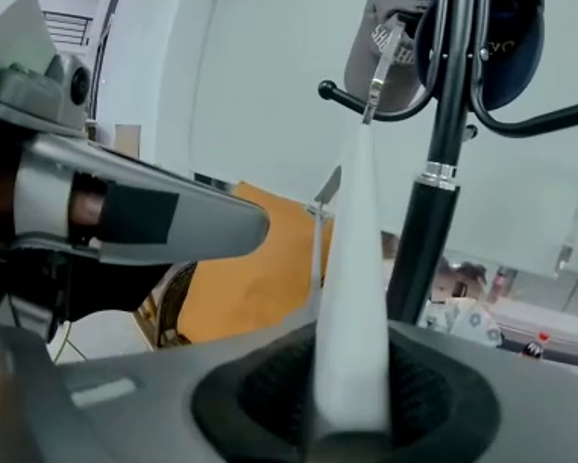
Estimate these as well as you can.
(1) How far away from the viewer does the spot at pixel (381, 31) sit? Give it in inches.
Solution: 7.8
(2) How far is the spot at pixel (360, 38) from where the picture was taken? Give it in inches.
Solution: 9.7
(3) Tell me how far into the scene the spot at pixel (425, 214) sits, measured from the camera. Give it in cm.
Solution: 19.2
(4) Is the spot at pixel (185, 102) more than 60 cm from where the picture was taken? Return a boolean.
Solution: True
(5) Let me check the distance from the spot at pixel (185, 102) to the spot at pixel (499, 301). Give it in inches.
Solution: 79.8
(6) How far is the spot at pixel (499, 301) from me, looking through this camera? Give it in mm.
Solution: 849
